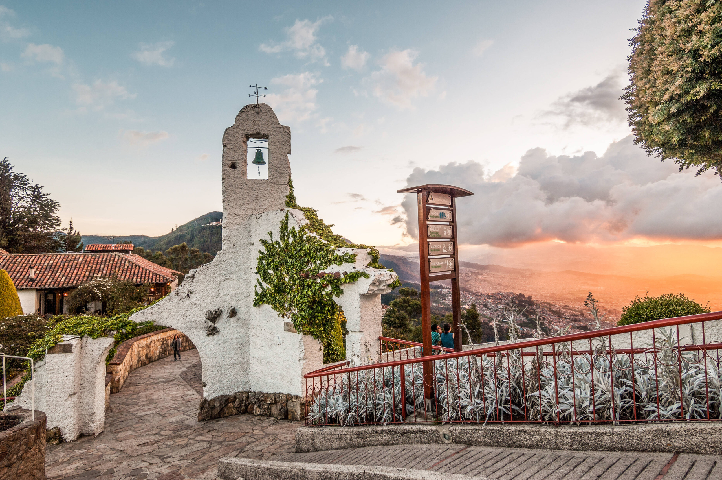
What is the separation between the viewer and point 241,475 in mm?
5215

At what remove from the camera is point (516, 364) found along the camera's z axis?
393 cm

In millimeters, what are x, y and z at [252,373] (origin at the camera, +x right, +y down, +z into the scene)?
(-2680, 3300, 8578)

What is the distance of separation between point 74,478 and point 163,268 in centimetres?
1937

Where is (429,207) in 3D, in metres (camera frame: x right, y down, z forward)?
(0.92, -0.43, 4.63)

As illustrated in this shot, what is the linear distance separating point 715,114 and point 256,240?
378 inches

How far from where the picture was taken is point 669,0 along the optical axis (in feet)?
19.7

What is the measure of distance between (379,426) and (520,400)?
178 centimetres

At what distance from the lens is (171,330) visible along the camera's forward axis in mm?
16812

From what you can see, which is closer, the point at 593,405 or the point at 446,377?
the point at 593,405

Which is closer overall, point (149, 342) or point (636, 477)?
point (636, 477)

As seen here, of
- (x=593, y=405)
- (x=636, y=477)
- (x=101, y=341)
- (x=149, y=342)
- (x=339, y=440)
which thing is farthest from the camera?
(x=149, y=342)

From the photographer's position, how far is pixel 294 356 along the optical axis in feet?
24.6

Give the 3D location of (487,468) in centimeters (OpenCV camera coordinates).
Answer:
(112, 202, 307)

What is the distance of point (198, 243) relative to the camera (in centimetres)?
5541

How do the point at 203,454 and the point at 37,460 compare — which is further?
the point at 203,454

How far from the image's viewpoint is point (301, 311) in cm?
732

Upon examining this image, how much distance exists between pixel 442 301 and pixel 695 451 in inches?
249

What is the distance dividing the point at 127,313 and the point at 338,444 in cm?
649

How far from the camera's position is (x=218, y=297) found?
8.65 metres

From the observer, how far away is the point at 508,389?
367cm

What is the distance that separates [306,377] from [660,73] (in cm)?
835

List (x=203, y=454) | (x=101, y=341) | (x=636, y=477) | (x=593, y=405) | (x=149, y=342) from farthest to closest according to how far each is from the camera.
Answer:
(x=149, y=342)
(x=101, y=341)
(x=203, y=454)
(x=593, y=405)
(x=636, y=477)
